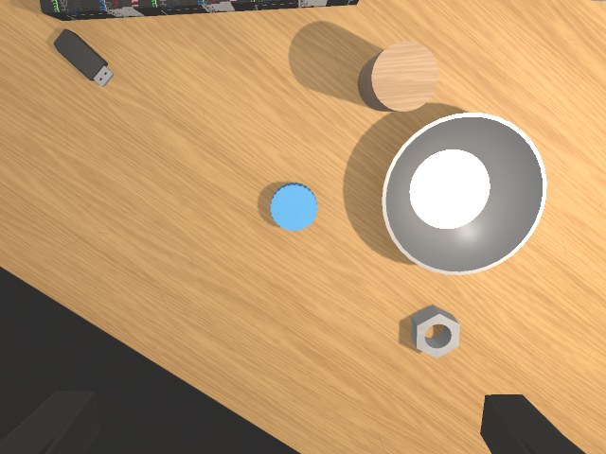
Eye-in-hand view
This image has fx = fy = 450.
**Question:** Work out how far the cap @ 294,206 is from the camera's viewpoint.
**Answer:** 38 centimeters.

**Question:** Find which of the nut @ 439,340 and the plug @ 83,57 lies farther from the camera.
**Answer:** The nut.

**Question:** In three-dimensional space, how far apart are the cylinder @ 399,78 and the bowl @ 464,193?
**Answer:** 14 centimeters.

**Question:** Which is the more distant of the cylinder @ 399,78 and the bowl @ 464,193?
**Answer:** The bowl.

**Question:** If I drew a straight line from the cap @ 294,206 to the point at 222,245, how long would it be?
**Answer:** 8 centimeters.

